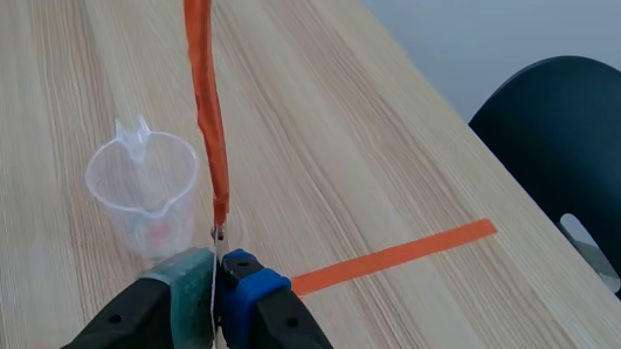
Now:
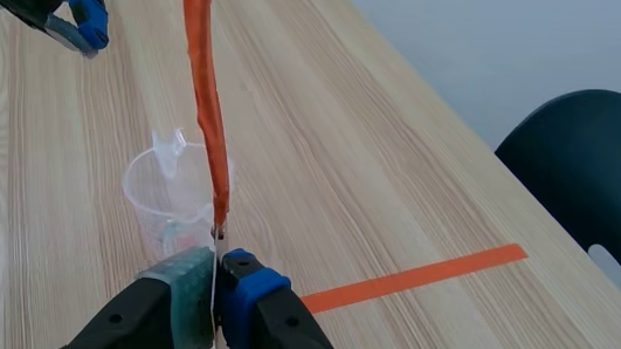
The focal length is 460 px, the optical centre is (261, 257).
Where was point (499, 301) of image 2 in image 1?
[469, 278]
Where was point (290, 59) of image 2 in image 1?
[261, 28]
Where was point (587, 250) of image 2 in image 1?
[558, 220]
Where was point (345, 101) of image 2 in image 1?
[317, 73]
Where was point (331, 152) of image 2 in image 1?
[303, 129]
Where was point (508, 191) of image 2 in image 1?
[480, 164]
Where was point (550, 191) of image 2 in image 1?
[523, 162]
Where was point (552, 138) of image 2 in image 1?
[526, 108]
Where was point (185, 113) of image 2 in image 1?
[153, 91]
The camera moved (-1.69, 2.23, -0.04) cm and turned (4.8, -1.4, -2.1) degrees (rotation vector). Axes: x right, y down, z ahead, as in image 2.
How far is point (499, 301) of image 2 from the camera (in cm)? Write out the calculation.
Match in image 1: (469, 278)
Lens distortion: small
With the camera's turn undone = (469, 278) rotated by (-4.8, 1.4, 2.1) degrees = (483, 325)
Parallax in y = 325 - 301 = 24 px
Pixels from centre = 325 - 257 = 68 px
Depth = (focal length * move down - pixels from centre * move ahead) / parallax = (460 * 2.23 - 68 * (-0.04)) / 24 = (1025.8 - (-2.72)) / 24 = 1028.52 / 24 = 42.9 cm
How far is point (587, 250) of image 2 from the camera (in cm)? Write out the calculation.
Match in image 1: (558, 220)
Lens distortion: too large to triangulate
Depth by eye ~ 54.8 cm
